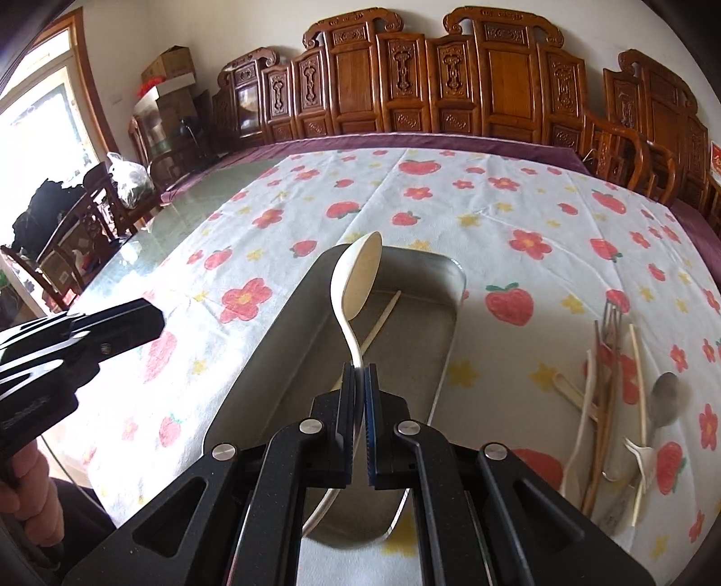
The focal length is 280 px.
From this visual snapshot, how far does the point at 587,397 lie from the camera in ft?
0.51

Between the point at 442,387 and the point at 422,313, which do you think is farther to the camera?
the point at 422,313

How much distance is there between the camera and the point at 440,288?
0.747 feet

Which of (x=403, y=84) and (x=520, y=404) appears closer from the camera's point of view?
(x=520, y=404)

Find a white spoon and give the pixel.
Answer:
(356, 275)

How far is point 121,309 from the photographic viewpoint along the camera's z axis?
105 mm

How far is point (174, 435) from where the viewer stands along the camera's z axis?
0.641 feet

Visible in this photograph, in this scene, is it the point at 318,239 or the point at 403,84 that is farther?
the point at 403,84

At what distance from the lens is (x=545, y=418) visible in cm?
15.8

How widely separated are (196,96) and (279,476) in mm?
2301

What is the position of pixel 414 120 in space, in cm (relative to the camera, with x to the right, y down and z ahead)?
(24.7, -81.2, 101.5)

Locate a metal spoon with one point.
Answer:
(667, 399)

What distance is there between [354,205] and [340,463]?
15.00 inches

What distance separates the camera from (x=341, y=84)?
1.03 m

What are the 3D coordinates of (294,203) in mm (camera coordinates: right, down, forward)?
(-109, -171, 443)

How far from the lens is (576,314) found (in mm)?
208

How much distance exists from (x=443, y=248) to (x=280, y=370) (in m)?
0.22

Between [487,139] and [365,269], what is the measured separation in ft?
3.54

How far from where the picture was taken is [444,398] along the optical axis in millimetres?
189

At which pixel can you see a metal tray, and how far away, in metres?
[444, 325], 0.226 metres
